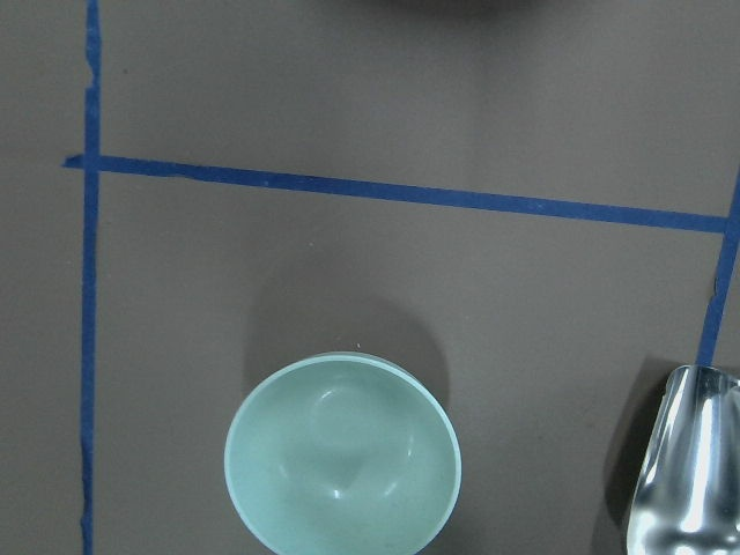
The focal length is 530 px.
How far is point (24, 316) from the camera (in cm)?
35.8
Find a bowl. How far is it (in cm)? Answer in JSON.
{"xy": [342, 463], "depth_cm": 35.6}
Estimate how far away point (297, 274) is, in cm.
34.4
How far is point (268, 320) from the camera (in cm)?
35.1
